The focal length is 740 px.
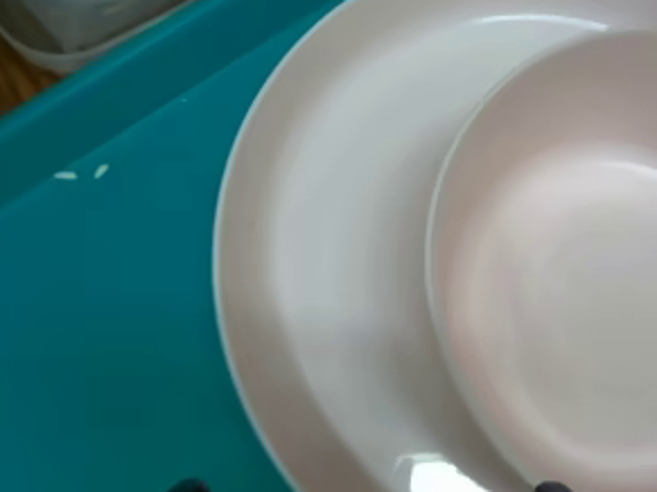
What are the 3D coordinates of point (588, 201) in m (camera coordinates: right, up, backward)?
(0.076, 0.013, -0.209)

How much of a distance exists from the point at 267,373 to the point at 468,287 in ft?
0.196

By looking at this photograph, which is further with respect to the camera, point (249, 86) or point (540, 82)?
point (249, 86)

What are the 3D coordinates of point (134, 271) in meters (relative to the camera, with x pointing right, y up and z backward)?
(-0.054, -0.007, -0.207)

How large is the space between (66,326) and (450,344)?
10.4 centimetres

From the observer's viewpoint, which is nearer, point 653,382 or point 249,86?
point 653,382

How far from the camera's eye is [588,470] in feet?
0.611

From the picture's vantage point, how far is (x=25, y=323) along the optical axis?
20.3cm

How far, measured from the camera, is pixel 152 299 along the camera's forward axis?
8.06 inches

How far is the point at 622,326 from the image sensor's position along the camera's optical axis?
19.8 cm

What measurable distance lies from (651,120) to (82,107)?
160 millimetres

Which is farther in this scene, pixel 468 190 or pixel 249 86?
pixel 249 86

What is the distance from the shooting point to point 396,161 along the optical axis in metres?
0.212

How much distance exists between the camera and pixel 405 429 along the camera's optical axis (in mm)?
191

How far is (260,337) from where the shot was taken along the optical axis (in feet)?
0.629

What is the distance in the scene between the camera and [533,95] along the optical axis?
189 mm

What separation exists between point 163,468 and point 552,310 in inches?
4.41

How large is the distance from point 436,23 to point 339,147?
0.159 ft

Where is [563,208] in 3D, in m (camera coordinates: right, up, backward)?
(0.068, 0.011, -0.209)

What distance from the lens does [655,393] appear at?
192 mm

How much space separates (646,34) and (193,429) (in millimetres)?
152
